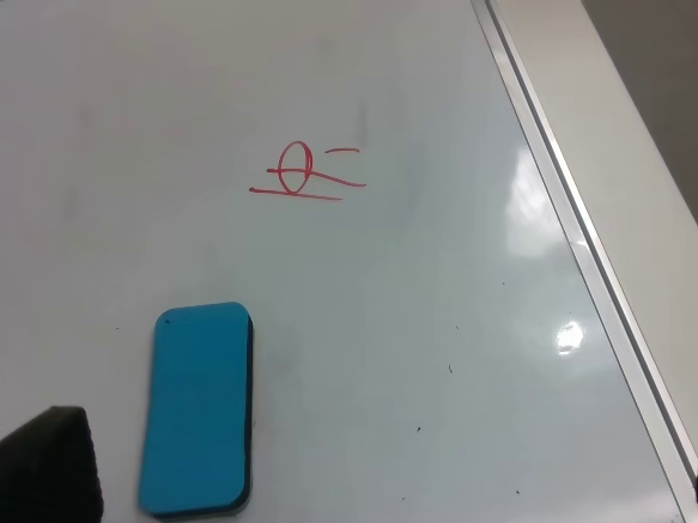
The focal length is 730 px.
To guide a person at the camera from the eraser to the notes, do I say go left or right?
Right

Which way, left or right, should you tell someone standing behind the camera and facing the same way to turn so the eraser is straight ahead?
Left

